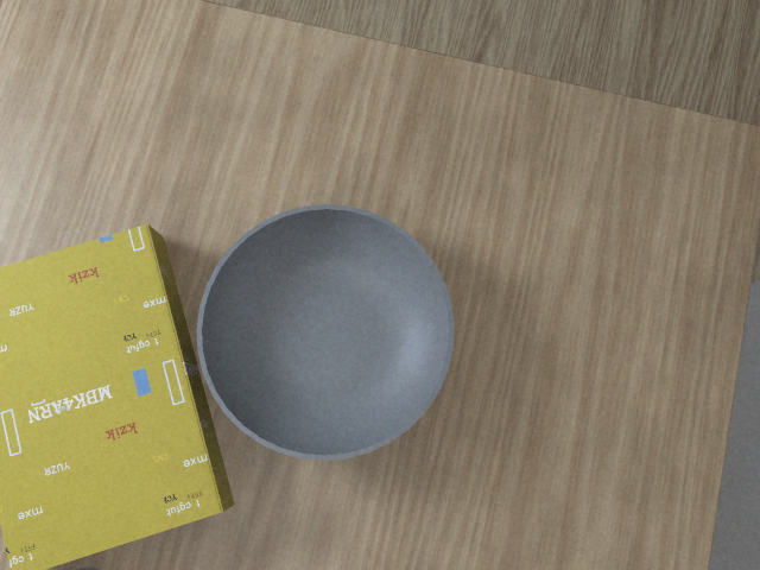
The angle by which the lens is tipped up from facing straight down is 11 degrees.
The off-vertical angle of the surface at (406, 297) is 56 degrees.
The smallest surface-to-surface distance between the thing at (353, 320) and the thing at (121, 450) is 0.9cm.
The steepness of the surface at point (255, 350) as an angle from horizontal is 24 degrees.
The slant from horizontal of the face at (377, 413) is 39 degrees.
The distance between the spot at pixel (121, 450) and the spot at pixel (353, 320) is 15.1cm.
